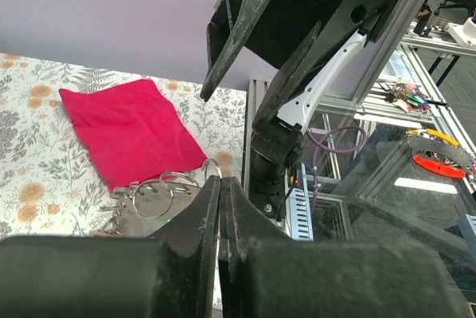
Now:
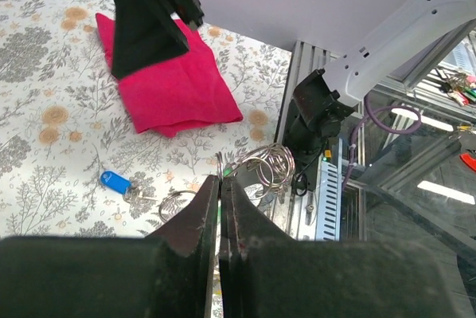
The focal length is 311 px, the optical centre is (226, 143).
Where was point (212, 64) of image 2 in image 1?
[174, 116]
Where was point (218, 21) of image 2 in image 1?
[175, 75]
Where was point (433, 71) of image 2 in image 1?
[376, 84]
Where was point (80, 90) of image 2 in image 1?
[53, 163]
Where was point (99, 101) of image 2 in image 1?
[72, 171]
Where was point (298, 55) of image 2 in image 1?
[253, 93]
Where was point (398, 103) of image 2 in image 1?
[350, 120]
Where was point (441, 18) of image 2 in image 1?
[351, 54]
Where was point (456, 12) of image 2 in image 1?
[361, 49]
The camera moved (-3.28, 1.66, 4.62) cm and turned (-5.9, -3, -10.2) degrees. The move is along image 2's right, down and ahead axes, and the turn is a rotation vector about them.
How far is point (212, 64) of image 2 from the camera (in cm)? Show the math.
Match in image 1: (174, 116)
Lens distortion: small
Corrected for the turn = (174, 116) rotated by (5.9, 3, 10.2) degrees = (198, 76)
Parallax in x = 198 - 212 = -14 px
Pixels from centre = 198 - 226 = -28 px
Depth = (focal length × move right - pixels from centre × move ahead) / parallax = (311 × (-3.28) - (-28) × 4.62) / (-14) = (-1020.08 - (-129.36)) / (-14) = -890.72 / (-14) = 63.6 cm
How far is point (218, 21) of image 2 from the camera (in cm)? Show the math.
Match in image 1: (175, 75)
Lens distortion: small
Corrected for the turn = (175, 75) rotated by (5.9, 3, 10.2) degrees = (206, 34)
Parallax in y = 34 - 21 = 13 px
Pixels from centre = 34 - 143 = -109 px
Depth = (focal length × move down - pixels from centre × move ahead) / parallax = (311 × 1.66 - (-109) × 4.62) / 13 = (516.26 - (-503.58)) / 13 = 1019.84 / 13 = 78.4 cm
